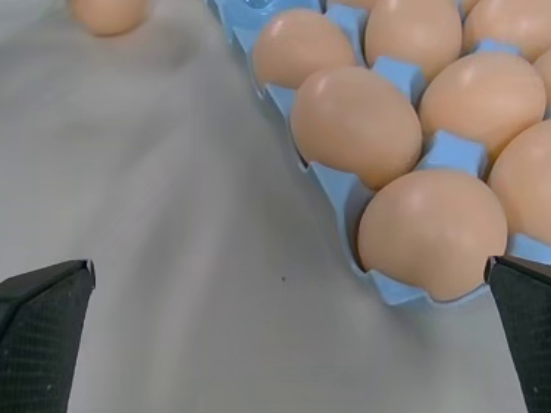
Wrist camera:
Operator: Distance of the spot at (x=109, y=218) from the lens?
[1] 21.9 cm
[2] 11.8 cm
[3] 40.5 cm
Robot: [1]
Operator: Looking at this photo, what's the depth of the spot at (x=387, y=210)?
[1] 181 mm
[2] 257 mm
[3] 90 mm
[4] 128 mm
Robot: [1]
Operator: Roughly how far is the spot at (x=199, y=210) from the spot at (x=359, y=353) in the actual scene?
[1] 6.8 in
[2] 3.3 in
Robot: [2]
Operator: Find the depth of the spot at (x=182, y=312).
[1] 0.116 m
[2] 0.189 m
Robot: [2]
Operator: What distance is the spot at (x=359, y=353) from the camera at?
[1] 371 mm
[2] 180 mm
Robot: [2]
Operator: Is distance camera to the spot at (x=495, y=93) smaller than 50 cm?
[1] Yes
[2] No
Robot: [1]
